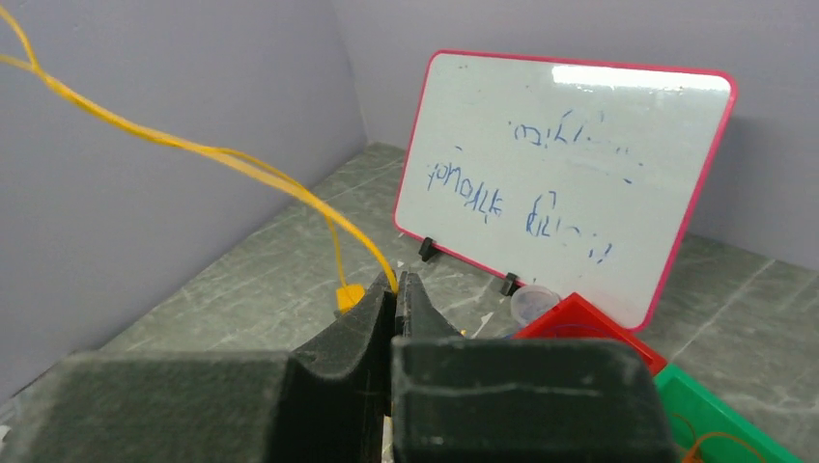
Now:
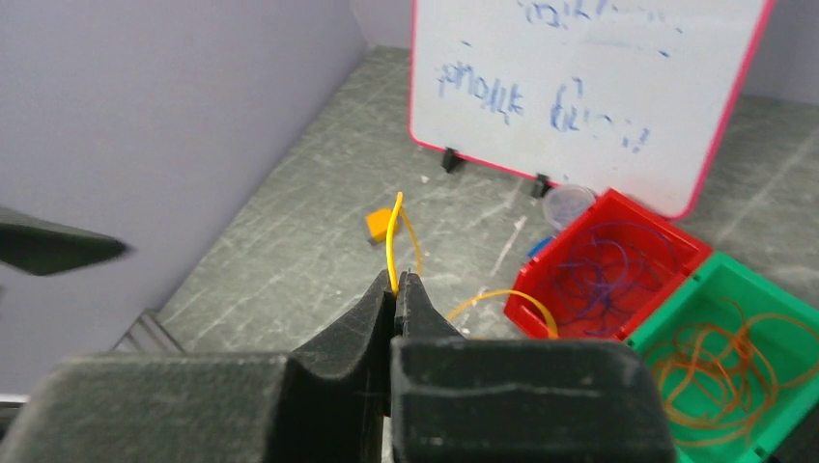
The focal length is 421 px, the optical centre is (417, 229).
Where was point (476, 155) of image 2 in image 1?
[453, 248]
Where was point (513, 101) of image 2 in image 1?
[493, 203]
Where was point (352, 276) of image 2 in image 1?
hidden
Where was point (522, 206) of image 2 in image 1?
[490, 302]
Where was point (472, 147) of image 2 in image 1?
[451, 239]
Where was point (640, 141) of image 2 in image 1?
[605, 254]
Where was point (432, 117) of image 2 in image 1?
[416, 207]
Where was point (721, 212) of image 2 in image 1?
[674, 333]
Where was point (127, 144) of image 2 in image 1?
[118, 177]
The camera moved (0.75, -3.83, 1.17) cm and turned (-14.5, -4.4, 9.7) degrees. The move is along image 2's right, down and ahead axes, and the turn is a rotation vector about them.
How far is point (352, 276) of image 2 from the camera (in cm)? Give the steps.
In image 1: hidden, so can't triangulate
Estimated depth ≈ 62.8 cm
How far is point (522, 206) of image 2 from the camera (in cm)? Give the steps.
In image 1: (490, 302)
Lens distortion: small
Corrected for the turn = (490, 302) rotated by (14.5, 4.4, -9.7) degrees = (525, 179)
Disparity in y = 179 - 206 = -27 px
Pixels from centre = 179 - 229 = -50 px
Depth = (focal length × move down - pixels from centre × move ahead) / disparity = (421 × (-3.83) - (-50) × 1.17) / (-27) = (-1612.43 - (-58.5)) / (-27) = -1553.93 / (-27) = 57.6 cm
